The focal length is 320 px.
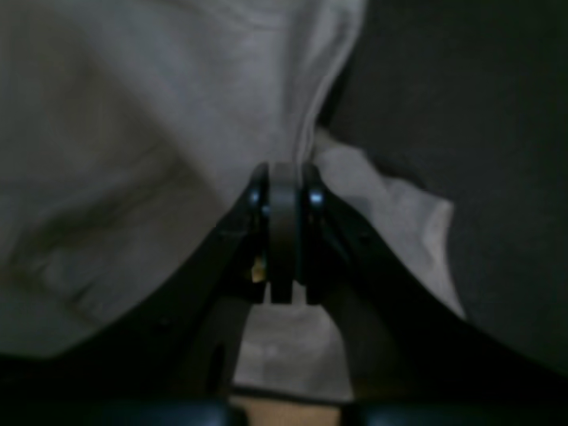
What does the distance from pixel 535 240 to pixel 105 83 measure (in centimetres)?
25.1

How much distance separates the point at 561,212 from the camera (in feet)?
0.572

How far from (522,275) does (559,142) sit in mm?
76

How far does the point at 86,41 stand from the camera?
0.167 m

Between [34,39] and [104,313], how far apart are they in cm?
15.5

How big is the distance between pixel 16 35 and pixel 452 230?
0.837 ft

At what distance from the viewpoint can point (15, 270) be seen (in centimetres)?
19.7

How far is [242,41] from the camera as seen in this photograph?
154 mm

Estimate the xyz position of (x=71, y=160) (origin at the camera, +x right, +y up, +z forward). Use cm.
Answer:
(-11.9, 3.0, 18.4)

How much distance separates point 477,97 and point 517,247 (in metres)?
0.088

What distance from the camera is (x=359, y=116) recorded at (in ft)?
0.552

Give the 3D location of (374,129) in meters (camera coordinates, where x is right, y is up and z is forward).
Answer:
(0.048, 0.044, 0.169)

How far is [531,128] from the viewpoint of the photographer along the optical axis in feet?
0.541

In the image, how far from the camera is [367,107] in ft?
0.549

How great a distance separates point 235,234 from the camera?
0.274ft

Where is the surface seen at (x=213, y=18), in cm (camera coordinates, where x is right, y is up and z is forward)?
(-3.4, 9.5, 15.9)

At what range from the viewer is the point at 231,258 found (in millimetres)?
75
